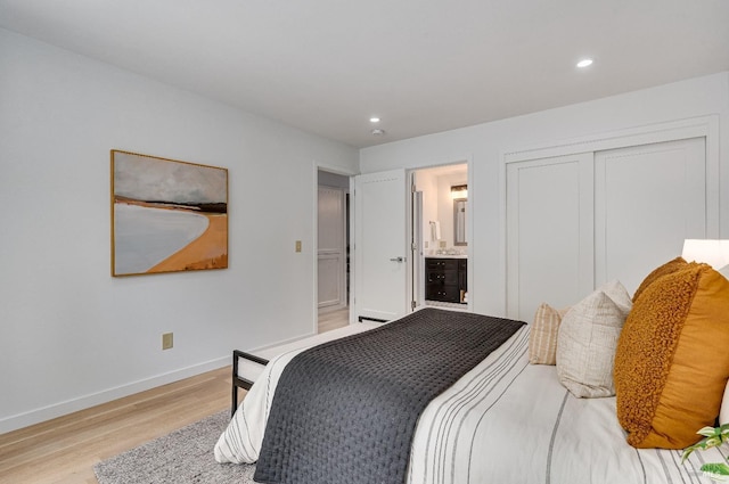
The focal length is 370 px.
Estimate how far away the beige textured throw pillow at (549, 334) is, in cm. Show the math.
Endpoints: (548, 304), (534, 364)
Physical size ≈ 28.4 cm
Size in pixels = √((548 - 534)² + (364 - 304)²) = 62 px
Depth = focal length × physical size / size in pixels = 370 × 28.4 / 62 = 169.5 cm
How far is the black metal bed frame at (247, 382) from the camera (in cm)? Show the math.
Endpoints: (268, 360), (231, 416)
Physical size ≈ 38.2 cm
Size in pixels = √((268 - 231)² + (416 - 360)²) = 67 px
Depth = focal length × physical size / size in pixels = 370 × 38.2 / 67 = 211.0 cm
